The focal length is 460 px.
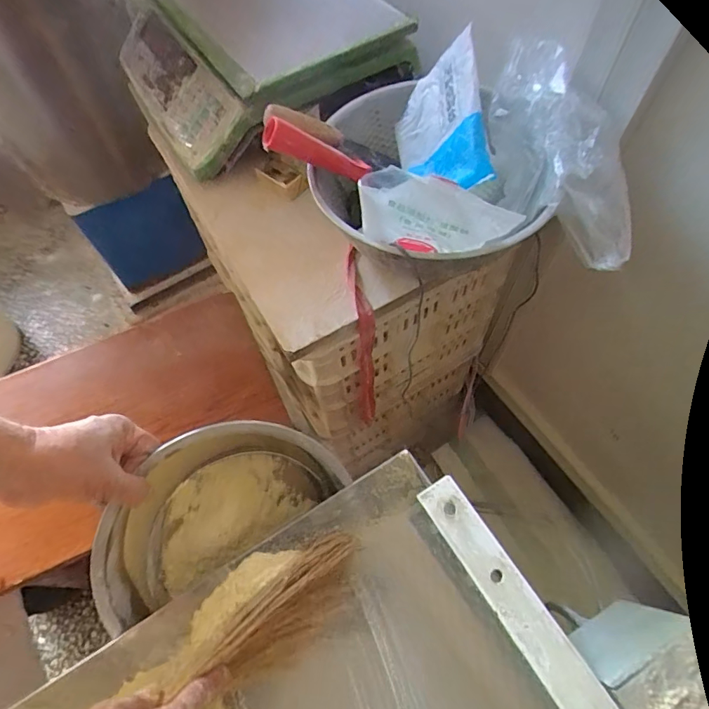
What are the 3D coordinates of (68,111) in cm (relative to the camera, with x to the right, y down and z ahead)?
(-49.9, -42.5, 80.3)

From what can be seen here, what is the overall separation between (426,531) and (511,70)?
0.46 meters

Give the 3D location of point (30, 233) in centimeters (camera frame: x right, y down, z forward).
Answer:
(-94.4, -35.3, 134.0)

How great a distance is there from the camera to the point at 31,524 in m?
0.50

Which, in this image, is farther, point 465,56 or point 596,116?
point 465,56

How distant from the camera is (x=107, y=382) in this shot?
0.59 meters

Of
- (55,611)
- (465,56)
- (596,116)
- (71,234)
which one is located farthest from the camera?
(71,234)

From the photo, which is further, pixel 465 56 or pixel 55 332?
pixel 55 332

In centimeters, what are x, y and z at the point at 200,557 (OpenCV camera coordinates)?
(-14.4, 18.9, 42.9)

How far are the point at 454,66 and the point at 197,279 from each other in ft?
2.96

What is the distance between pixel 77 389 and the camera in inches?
22.94

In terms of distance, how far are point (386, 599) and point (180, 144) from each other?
1.822ft

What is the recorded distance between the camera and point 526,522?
2.498 feet

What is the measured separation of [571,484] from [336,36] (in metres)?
0.91

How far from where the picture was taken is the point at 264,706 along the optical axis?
1.228ft

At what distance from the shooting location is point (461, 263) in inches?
17.55

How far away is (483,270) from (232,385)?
34.4cm

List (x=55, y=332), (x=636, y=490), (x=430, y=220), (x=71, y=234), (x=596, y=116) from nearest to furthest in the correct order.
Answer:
(x=430, y=220), (x=596, y=116), (x=636, y=490), (x=55, y=332), (x=71, y=234)

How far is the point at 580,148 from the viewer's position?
398mm

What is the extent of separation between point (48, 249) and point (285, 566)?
4.392 ft

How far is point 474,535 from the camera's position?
38.0 centimetres

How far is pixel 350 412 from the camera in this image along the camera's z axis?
2.285 feet

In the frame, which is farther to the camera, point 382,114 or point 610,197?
point 382,114
